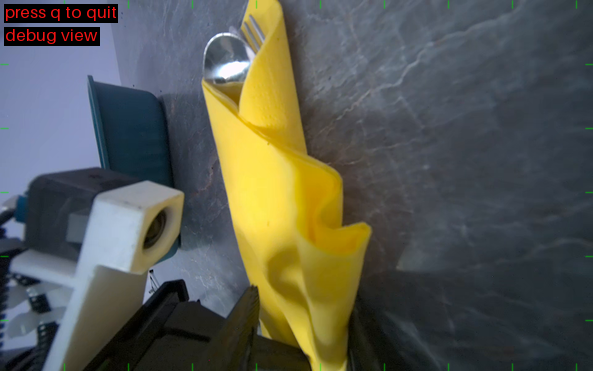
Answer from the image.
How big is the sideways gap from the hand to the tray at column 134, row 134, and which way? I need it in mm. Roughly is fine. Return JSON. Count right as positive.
{"right_mm": -188}
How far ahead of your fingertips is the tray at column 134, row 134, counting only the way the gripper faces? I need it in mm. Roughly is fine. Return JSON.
{"estimate_mm": 176}
